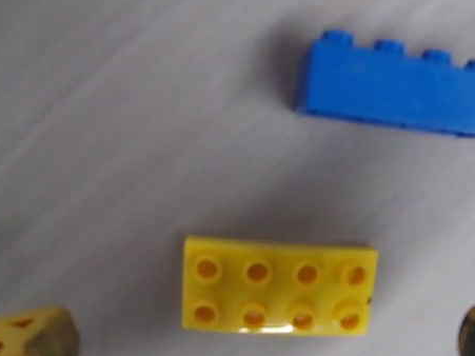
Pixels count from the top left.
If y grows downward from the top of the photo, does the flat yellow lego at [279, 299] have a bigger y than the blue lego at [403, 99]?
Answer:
yes
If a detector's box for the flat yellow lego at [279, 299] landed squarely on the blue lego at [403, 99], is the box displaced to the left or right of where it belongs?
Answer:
right
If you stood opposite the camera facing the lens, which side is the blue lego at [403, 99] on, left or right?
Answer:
left
